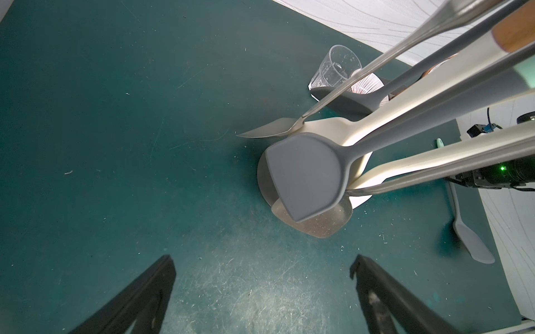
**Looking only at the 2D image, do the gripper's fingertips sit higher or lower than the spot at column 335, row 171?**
lower

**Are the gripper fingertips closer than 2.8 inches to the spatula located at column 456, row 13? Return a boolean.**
false

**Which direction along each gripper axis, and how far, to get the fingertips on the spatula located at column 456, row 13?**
right by 4.3 inches, up by 4.4 inches, forward by 2.7 inches

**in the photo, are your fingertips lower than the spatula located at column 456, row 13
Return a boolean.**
true

